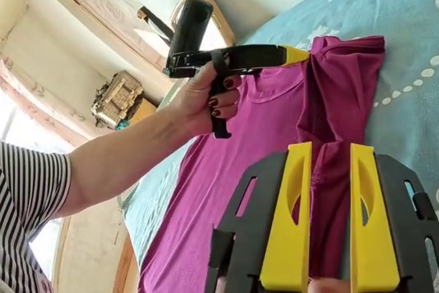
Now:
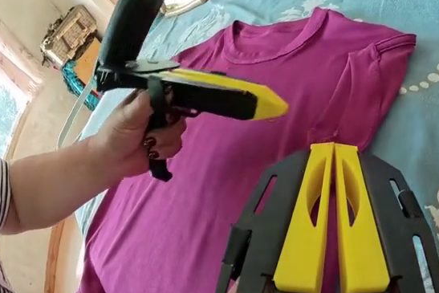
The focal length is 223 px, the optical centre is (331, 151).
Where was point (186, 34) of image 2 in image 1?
hidden
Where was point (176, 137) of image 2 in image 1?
moved
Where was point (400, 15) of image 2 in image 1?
[393, 22]
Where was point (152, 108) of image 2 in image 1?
moved
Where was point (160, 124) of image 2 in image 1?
moved
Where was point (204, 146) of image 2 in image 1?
[233, 180]
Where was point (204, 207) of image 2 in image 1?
hidden
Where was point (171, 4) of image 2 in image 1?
hidden
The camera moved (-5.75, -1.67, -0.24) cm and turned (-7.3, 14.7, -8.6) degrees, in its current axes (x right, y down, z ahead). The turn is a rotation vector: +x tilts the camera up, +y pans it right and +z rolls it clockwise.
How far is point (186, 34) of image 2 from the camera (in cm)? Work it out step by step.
Same point in image 1: hidden, so can't triangulate
Depth ≈ 54.5 cm
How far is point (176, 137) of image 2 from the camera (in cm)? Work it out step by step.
Same point in image 1: it moved, so can't triangulate
Depth ≈ 18.6 cm
